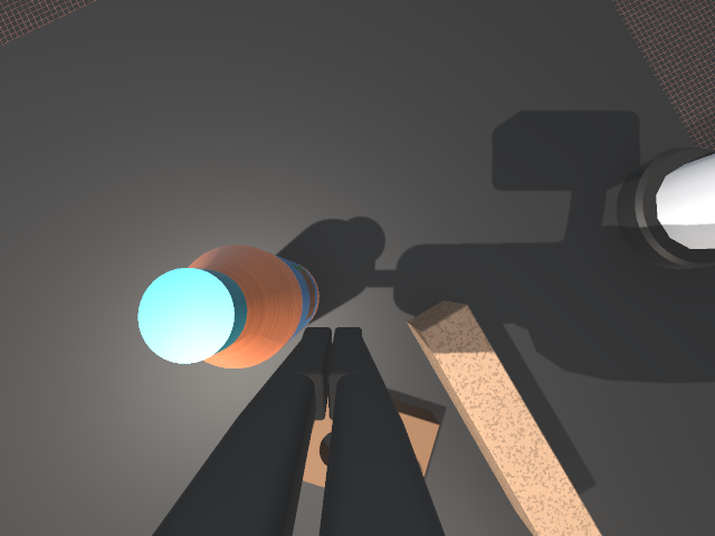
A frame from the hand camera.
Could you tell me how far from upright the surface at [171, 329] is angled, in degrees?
90 degrees
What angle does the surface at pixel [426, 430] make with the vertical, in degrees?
90 degrees
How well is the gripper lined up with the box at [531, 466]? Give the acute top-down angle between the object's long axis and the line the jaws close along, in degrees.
61 degrees
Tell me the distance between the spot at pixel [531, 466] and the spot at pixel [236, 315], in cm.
20 centimeters
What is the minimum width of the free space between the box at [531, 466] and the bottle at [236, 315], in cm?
7 centimeters
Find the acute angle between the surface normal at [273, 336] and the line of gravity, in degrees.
63 degrees
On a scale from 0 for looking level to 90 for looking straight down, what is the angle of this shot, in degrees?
87 degrees
